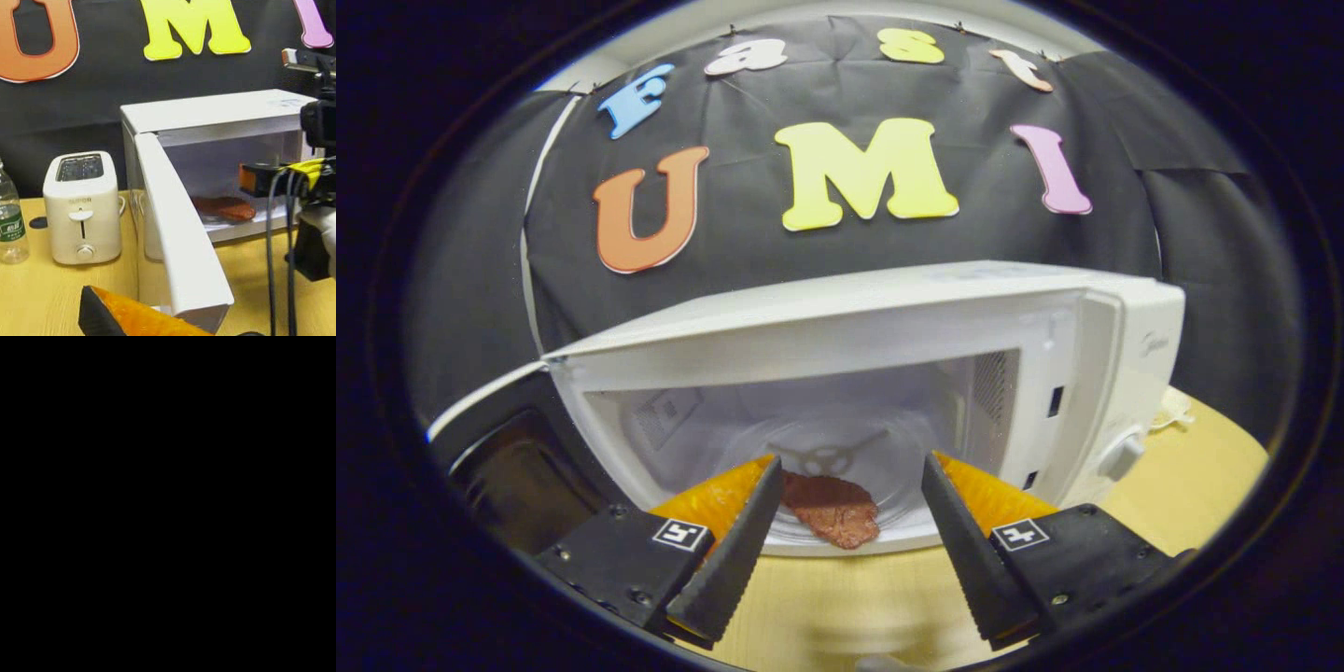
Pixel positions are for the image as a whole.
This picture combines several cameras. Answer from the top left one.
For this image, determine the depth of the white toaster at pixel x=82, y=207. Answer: 45.9 cm
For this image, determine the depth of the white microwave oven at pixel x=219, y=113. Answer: 51.8 cm
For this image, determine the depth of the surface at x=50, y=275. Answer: 46.4 cm
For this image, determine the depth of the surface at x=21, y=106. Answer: 73.5 cm
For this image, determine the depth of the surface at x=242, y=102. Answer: 61.3 cm
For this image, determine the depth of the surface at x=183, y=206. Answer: 23.4 cm
